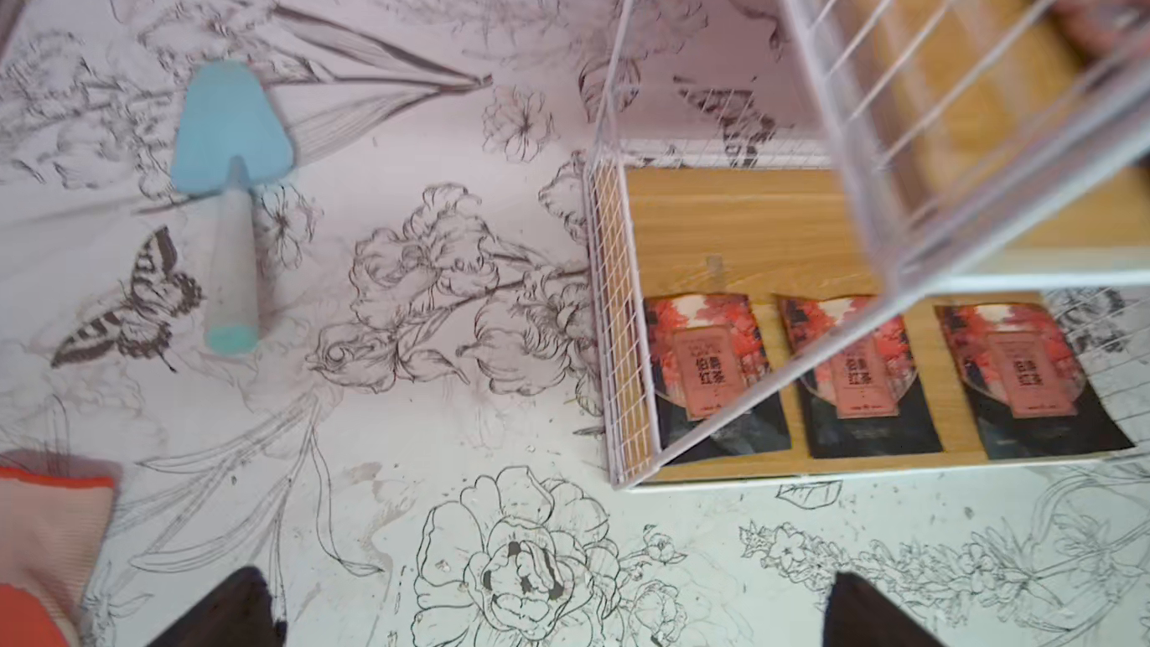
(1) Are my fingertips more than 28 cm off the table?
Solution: No
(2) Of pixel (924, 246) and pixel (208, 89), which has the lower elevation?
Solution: Pixel (208, 89)
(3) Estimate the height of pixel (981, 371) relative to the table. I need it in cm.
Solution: About 1.7 cm
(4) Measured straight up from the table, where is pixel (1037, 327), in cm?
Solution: About 1.9 cm
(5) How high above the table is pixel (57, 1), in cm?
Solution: About 0.0 cm
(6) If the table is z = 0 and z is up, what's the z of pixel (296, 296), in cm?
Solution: About 0.0 cm
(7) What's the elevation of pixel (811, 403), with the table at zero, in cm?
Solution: About 1.6 cm
